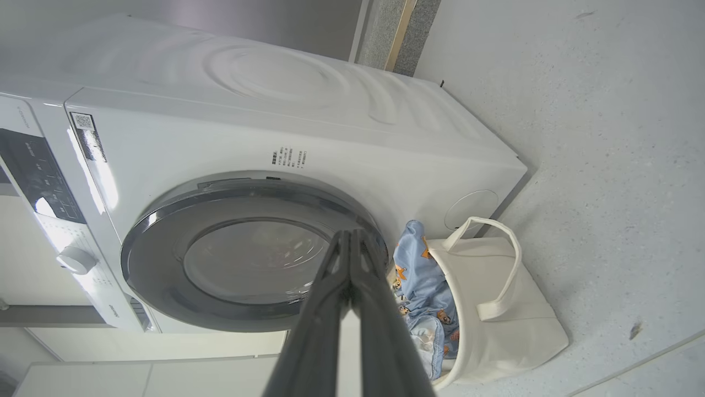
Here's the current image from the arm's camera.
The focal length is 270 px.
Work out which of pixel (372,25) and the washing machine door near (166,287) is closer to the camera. The washing machine door near (166,287).
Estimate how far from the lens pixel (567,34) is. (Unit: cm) 47.3 cm.
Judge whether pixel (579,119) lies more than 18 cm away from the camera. Yes.
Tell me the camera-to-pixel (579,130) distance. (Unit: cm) 44.3 cm.
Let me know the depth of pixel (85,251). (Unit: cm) 50.3 cm.
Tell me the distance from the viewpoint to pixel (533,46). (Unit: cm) 54.0 cm.
